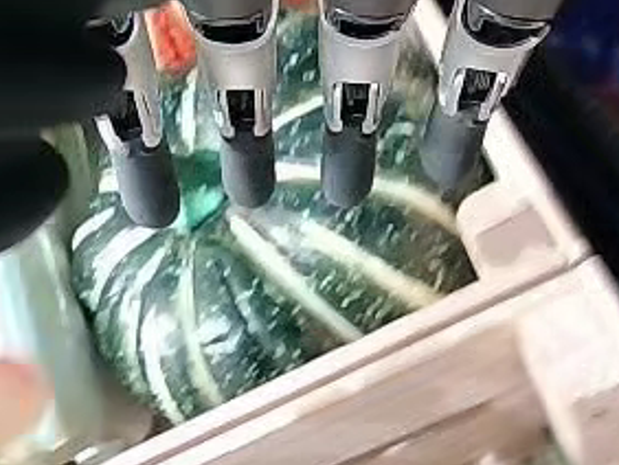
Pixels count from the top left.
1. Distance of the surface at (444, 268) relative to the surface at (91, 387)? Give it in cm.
Somewhere around 16.8cm.
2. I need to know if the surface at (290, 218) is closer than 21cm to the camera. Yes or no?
No.
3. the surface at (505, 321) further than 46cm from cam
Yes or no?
No.
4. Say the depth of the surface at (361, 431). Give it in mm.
247mm.
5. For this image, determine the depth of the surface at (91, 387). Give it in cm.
31.2cm, roughly.
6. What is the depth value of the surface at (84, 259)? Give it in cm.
It's about 32.6cm away.
